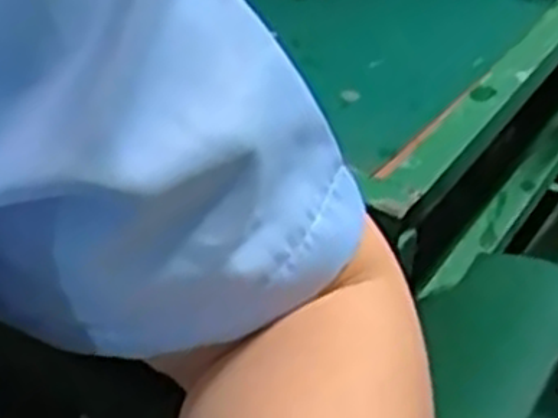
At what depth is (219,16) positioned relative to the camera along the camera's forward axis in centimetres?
28.3

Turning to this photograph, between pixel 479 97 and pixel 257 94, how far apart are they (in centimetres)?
24.9

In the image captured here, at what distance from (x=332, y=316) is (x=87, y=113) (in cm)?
10.4

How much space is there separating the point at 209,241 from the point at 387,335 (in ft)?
0.22

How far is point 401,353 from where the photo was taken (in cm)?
30.7

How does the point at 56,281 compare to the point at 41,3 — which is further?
the point at 56,281

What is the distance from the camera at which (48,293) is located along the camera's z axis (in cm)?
28.3

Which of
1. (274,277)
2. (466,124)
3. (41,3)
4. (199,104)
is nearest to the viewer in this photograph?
(41,3)

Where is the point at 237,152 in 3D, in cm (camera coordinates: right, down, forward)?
(-1.1, -1.6, 27.2)

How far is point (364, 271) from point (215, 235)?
0.07 m

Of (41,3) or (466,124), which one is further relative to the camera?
(466,124)

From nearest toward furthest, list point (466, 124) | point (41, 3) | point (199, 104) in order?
1. point (41, 3)
2. point (199, 104)
3. point (466, 124)

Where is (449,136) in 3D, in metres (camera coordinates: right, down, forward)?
(0.083, -0.035, 0.481)

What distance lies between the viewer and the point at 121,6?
0.25 metres

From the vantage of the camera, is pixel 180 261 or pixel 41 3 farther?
pixel 180 261

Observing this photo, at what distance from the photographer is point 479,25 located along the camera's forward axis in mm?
600

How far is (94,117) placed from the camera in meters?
0.24

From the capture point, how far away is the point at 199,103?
0.870 ft

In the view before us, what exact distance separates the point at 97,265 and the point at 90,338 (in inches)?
1.67

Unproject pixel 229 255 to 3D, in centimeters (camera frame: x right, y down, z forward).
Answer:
(-1.4, 1.3, 28.3)

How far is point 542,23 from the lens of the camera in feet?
1.90

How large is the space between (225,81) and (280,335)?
0.255 ft

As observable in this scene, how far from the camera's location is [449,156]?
18.20 inches
